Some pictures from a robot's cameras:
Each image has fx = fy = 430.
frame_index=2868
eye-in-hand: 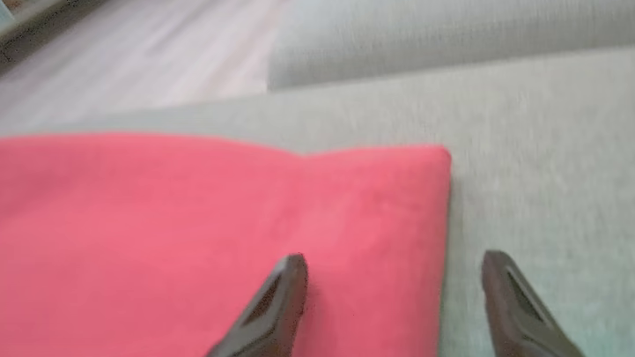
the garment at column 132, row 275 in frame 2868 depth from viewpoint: 5.0 in
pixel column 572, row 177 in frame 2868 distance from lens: 5.8 in
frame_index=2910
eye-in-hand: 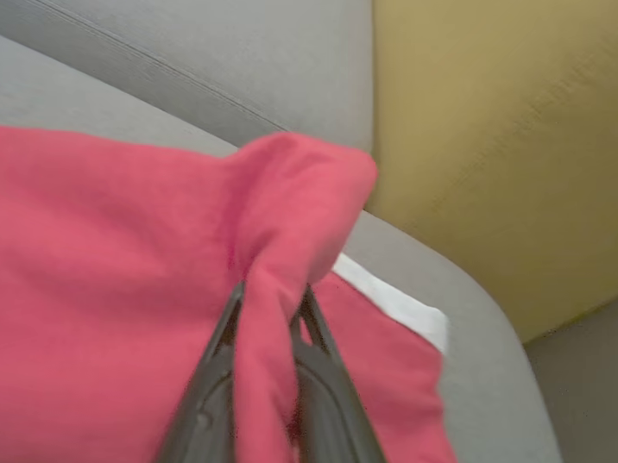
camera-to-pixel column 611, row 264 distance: 19.6 in
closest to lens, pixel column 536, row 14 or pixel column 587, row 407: pixel column 536, row 14
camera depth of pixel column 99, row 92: 12.3 in
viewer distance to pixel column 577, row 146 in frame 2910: 16.3 in
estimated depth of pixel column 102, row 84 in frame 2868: 63.4 in
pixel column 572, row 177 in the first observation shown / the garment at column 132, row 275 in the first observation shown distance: 5.8 in
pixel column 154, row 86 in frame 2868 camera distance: 57.5 in
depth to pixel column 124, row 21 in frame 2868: 86.1 in
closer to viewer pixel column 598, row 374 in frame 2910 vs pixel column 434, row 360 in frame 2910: pixel column 434, row 360 in frame 2910
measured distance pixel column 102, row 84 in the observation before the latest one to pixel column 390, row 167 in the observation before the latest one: 65.5 in
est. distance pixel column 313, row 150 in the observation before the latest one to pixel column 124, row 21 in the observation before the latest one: 88.6 in
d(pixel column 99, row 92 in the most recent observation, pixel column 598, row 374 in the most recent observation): 24.9 in
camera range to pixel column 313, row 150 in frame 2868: 8.5 in
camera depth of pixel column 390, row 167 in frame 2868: 5.7 in
